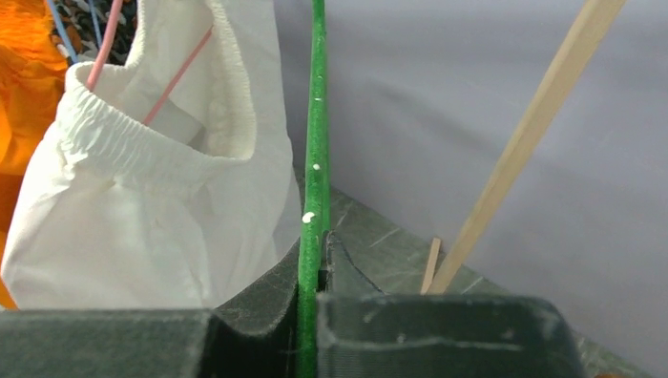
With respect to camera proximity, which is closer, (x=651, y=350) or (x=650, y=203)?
(x=650, y=203)

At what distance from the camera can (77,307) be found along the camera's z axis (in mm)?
248

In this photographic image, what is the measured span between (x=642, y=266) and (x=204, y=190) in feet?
1.649

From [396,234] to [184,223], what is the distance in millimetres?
439

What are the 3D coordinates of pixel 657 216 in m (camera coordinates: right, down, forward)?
(0.345, 0.029, 0.433)

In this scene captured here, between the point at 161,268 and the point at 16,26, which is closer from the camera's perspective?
the point at 161,268

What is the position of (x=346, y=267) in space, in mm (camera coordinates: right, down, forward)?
(3, 20, 104)

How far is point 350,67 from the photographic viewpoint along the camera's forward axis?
56.4 centimetres

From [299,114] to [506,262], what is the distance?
1.286ft

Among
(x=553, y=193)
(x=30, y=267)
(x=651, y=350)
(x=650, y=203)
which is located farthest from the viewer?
(x=651, y=350)

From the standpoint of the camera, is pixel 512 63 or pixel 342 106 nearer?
pixel 512 63

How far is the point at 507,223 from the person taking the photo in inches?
22.13

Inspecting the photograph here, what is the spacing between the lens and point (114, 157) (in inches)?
9.60

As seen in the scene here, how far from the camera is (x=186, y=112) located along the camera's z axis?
14.61 inches

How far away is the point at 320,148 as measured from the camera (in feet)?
0.406

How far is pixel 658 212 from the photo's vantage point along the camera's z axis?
0.428 m

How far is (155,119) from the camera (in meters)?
0.343

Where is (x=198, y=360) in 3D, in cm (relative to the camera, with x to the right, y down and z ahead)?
(-1.1, 1.3, 3.2)

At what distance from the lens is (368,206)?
717 millimetres

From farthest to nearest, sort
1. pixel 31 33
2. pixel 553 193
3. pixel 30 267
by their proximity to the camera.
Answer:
1. pixel 553 193
2. pixel 31 33
3. pixel 30 267

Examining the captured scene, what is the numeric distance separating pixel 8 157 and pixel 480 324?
340 millimetres

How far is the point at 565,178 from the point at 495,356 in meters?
0.509

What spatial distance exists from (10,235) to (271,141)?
0.303 metres
